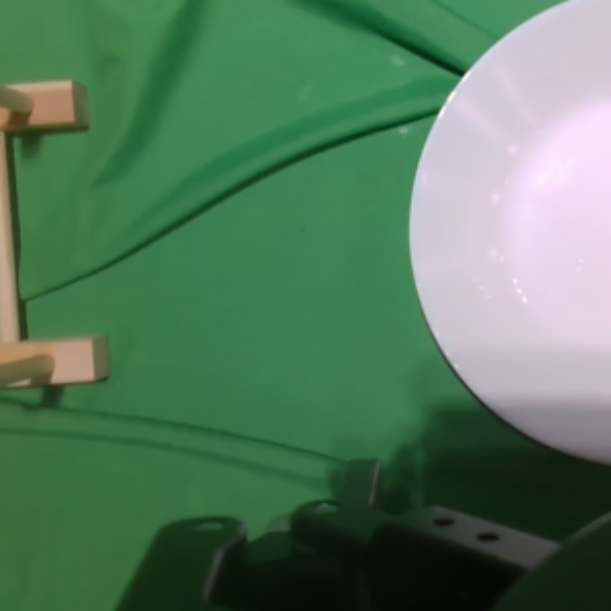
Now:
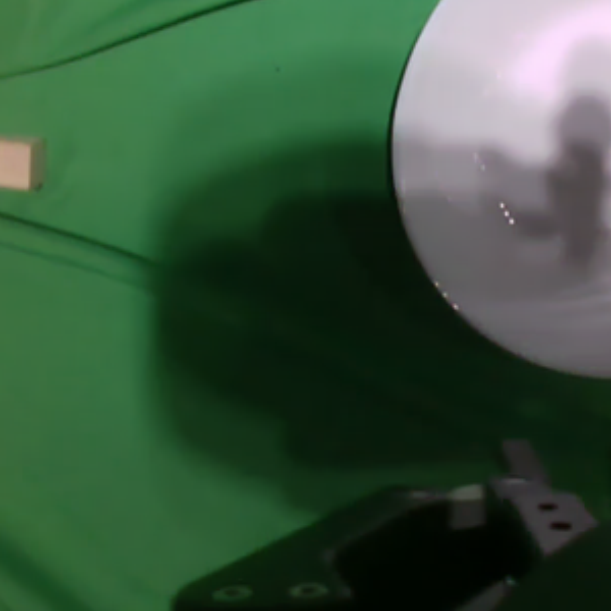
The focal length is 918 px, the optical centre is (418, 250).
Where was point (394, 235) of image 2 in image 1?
[436, 364]
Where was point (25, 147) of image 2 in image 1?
[87, 342]
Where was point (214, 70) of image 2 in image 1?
[245, 242]
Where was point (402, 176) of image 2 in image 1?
[427, 301]
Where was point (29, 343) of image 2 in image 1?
[112, 532]
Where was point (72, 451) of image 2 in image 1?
out of view
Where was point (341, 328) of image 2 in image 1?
[403, 468]
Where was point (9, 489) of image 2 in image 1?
out of view
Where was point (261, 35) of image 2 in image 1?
[281, 203]
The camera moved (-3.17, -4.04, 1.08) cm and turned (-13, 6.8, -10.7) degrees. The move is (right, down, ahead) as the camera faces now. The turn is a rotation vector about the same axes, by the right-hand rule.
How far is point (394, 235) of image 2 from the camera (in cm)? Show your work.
Match in image 1: (436, 364)
Lens distortion: small
With the camera's turn undone = (436, 364) rotated by (13, -6.8, 10.7) degrees = (325, 147)
Shift in y = 147 - 235 = -88 px
Pixels from centre = 147 - 250 = -103 px
Depth = (focal length * move down - pixels from centre * move ahead) / shift = (918 * (-4.04) - (-103) * 1.08) / (-88) = (-3708.72 - (-111.24)) / (-88) = -3597.48 / (-88) = 40.9 cm
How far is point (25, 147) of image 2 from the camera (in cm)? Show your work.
Match in image 1: (87, 342)
Lens distortion: small
With the camera's turn undone = (87, 342) rotated by (13, -6.8, 10.7) degrees = (-39, 55)
Shift in y = 55 - 147 = -92 px
Pixels from centre = 55 - 250 = -195 px
Depth = (focal length * move down - pixels from centre * move ahead) / shift = (918 * (-4.04) - (-195) * 1.08) / (-92) = (-3708.72 - (-210.6)) / (-92) = -3498.12 / (-92) = 38.0 cm
